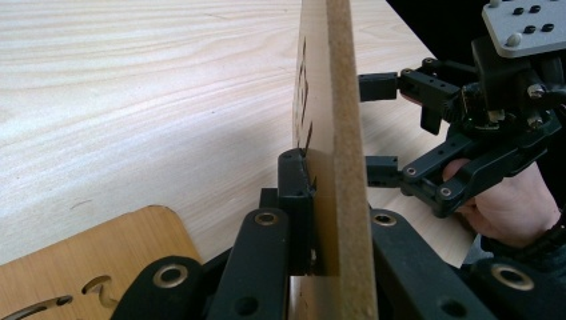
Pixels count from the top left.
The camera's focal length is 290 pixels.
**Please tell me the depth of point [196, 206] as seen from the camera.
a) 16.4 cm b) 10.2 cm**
a) 16.4 cm

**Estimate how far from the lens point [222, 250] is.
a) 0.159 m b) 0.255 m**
a) 0.159 m

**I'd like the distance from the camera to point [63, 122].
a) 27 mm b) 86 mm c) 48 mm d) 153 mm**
d) 153 mm

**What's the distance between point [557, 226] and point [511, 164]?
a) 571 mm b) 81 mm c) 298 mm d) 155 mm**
b) 81 mm

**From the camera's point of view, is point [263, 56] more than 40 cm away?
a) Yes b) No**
b) No

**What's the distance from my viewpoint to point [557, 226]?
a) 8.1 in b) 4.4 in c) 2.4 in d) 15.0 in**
a) 8.1 in

